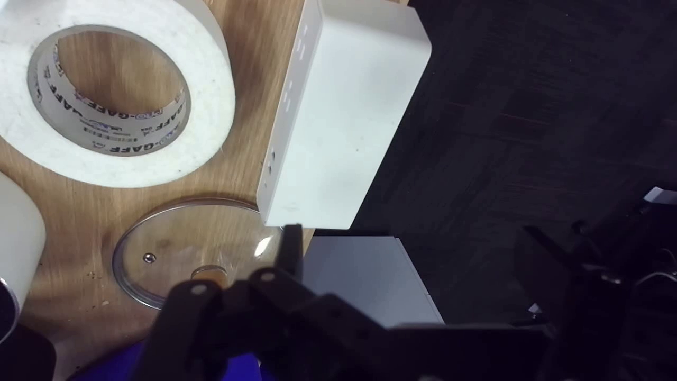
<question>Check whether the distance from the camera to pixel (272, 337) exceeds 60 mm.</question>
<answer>yes</answer>
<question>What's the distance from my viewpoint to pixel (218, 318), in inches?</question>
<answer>4.1</answer>
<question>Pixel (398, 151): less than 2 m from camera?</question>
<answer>yes</answer>
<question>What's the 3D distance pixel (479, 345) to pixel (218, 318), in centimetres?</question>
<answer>6.6</answer>
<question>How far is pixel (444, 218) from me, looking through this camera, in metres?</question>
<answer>1.728</answer>
